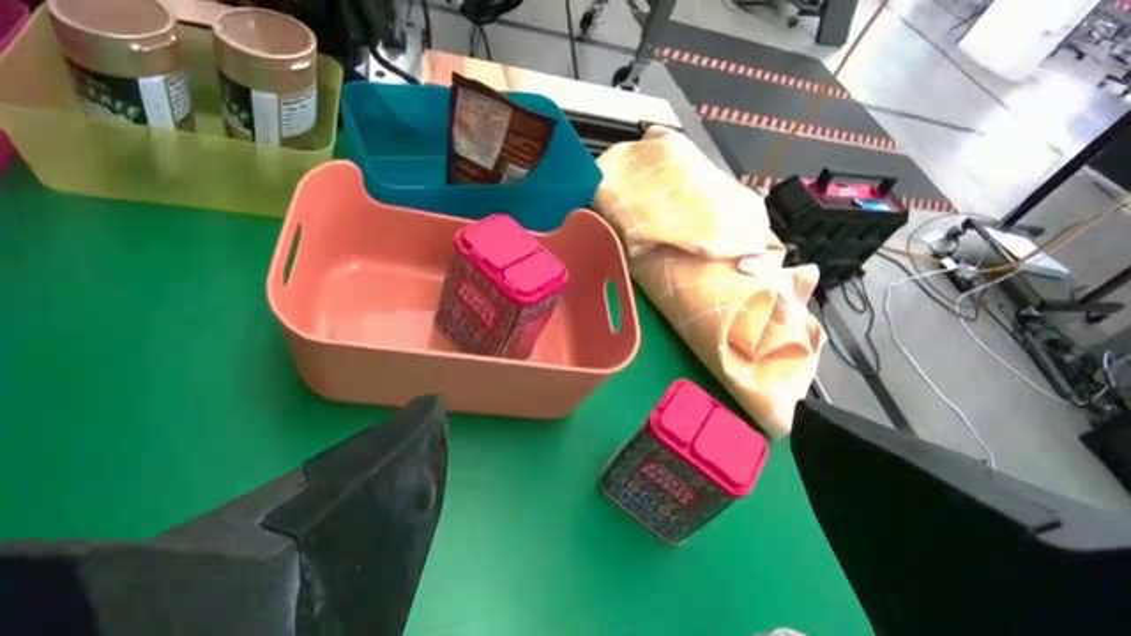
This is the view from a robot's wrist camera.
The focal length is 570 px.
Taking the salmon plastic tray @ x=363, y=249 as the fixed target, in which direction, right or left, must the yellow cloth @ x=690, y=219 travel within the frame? left
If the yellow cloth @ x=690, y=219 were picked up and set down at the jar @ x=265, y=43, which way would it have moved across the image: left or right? left
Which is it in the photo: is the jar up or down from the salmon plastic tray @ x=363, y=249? up
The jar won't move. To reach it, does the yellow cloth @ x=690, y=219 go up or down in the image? up
